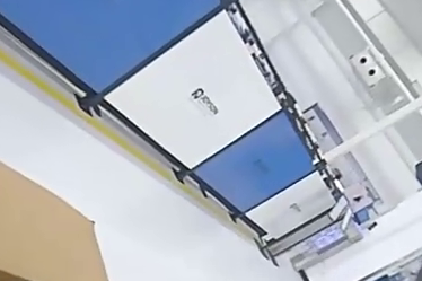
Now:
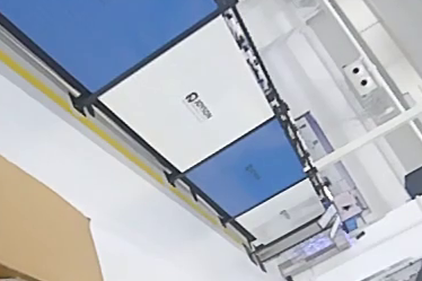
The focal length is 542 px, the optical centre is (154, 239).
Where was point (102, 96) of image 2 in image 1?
[107, 96]
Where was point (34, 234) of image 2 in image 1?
[37, 239]
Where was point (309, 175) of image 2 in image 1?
[319, 167]
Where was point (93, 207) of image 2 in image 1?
[98, 209]
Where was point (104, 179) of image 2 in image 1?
[112, 179]
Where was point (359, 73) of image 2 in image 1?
[366, 63]
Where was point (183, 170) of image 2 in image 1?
[191, 167]
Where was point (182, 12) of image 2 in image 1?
[185, 8]
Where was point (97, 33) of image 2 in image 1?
[101, 32]
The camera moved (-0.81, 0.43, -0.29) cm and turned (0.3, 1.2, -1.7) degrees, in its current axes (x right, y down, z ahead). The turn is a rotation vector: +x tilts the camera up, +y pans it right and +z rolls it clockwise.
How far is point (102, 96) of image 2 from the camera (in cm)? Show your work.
In image 1: (107, 96)
Lens distortion: small
With the camera's turn undone = (107, 96) rotated by (-0.3, -1.2, 1.7) degrees = (100, 97)
Disparity in x = 100 - 102 = -2 px, too small to triangulate
Depth ≈ 330.9 cm
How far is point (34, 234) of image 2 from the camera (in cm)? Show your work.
In image 1: (37, 239)
Lens distortion: small
With the camera's turn undone = (37, 239) rotated by (-0.3, -1.2, 1.7) degrees = (25, 238)
Disparity in x = 25 - 34 = -9 px, too small to triangulate
Depth ≈ 52.8 cm
